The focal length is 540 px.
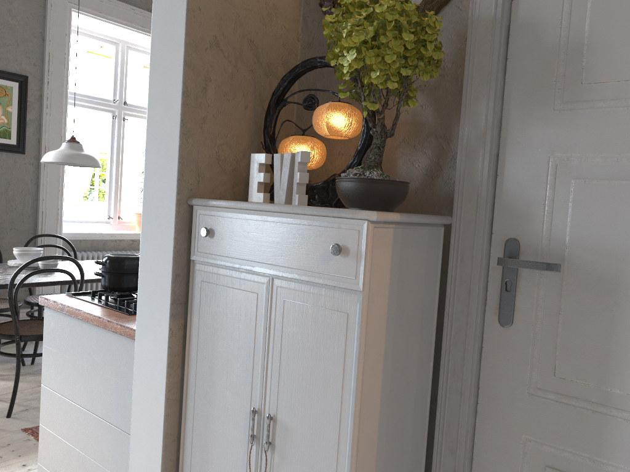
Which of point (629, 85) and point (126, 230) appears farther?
point (126, 230)

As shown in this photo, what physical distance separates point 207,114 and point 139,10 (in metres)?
4.03

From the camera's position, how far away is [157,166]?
1613 millimetres

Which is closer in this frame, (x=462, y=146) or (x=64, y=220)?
(x=462, y=146)

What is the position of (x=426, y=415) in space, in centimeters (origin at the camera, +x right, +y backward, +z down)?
(24, -147, 48)

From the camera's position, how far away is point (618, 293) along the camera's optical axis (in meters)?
1.24

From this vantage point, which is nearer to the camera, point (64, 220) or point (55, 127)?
point (55, 127)

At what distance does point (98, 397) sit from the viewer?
192cm

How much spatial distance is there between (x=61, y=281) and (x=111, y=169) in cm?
227

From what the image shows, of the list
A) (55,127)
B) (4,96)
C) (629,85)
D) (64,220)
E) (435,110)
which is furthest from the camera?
(64,220)

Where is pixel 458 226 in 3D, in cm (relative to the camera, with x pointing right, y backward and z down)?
(32, -145, -3)

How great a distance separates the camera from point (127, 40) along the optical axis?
17.3 ft

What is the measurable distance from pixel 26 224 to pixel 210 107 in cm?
354

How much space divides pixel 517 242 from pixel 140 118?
4.99 metres

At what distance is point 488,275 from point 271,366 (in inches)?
24.1

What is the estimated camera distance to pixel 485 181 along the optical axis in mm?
1404

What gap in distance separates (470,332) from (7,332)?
9.36 feet

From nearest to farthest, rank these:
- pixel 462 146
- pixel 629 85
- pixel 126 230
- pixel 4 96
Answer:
pixel 629 85, pixel 462 146, pixel 4 96, pixel 126 230

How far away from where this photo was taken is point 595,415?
4.17 feet

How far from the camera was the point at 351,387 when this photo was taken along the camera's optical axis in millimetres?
1220

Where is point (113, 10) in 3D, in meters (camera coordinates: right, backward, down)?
(-1.98, -4.79, -1.98)

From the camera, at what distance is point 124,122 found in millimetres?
5404

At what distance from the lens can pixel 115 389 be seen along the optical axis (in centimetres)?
185
